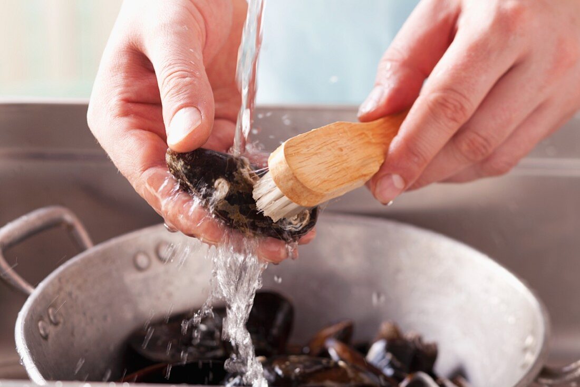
<question>Can you estimate how wide the wooden brush handle located at column 331, row 159 actually is?</question>
<answer>roughly 0.026 meters</answer>
<question>How far is the wooden brush handle located at column 331, row 159 from where the picture was taken?</question>
<answer>roughly 0.323 meters</answer>
<question>The dark mussel shell located at column 232, row 193 is how far from the wooden brush handle located at column 331, row 159?</question>
<answer>roughly 0.040 meters</answer>
<question>What size is the dark mussel shell located at column 232, row 193 along its longest edge?</question>
<answer>roughly 0.057 meters</answer>
